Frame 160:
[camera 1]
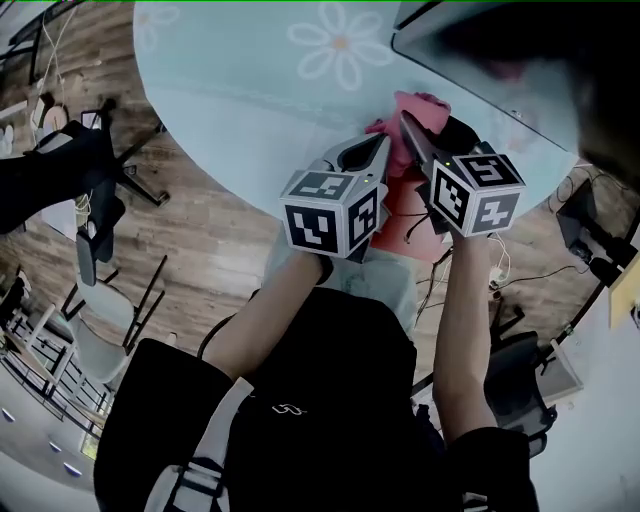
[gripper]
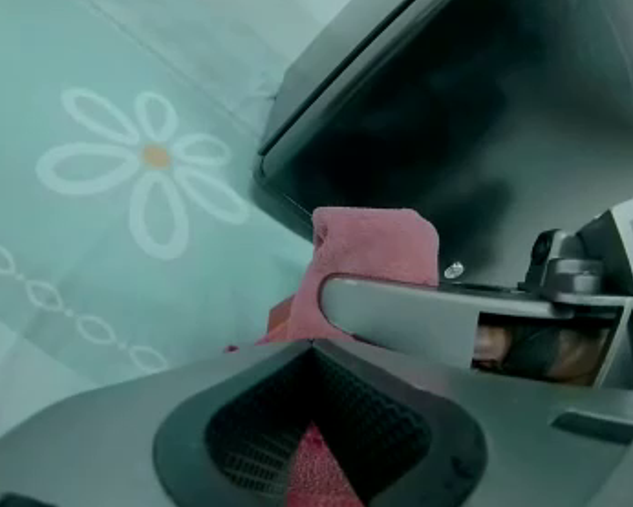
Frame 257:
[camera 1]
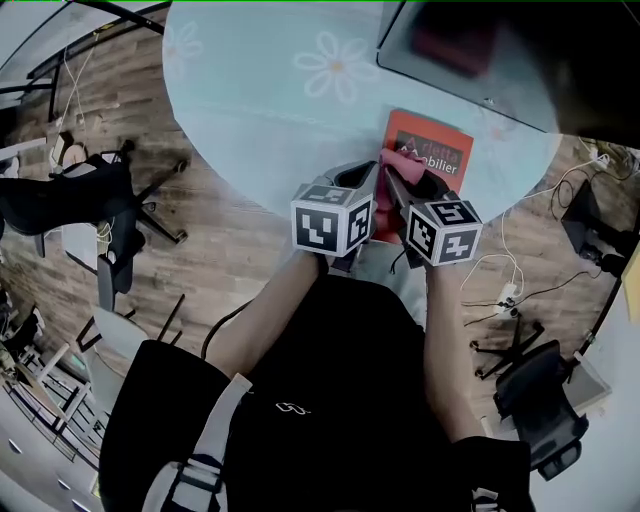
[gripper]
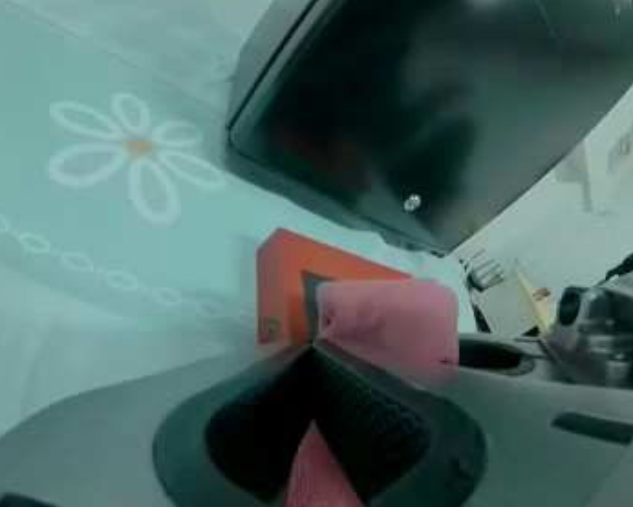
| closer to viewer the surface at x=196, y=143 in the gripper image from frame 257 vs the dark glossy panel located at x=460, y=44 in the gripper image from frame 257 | dark glossy panel located at x=460, y=44 in the gripper image from frame 257 |
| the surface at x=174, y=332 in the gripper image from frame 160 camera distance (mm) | 131 |
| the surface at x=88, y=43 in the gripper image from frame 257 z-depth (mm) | 205 |
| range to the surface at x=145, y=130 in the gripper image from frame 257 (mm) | 206 |
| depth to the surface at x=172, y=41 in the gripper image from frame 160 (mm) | 255 |
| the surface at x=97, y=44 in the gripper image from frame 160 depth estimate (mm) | 164 |
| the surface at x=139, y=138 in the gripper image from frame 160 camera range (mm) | 166 |
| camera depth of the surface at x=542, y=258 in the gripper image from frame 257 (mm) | 2149 |
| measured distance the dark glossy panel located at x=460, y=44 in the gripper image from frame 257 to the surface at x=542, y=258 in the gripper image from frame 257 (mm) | 2786 |
